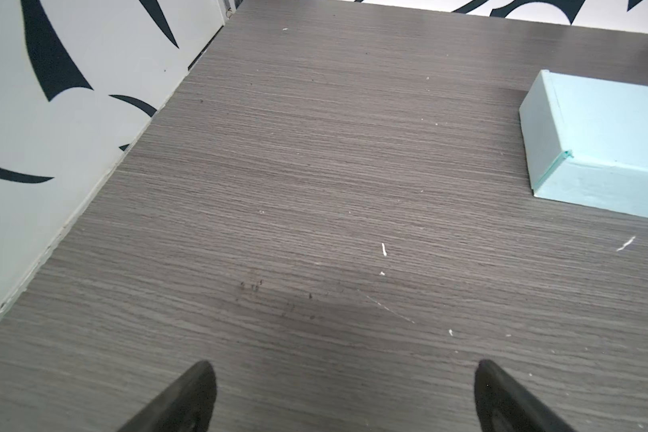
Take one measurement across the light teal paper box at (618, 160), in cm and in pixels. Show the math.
Physical size ≈ 11.1 cm
Edges: (611, 209), (630, 84)
Apparent size = √((630 − 611)² + (209 − 84)²) = 126 px
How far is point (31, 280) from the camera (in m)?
0.19
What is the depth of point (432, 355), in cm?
16.6
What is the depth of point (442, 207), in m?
0.22
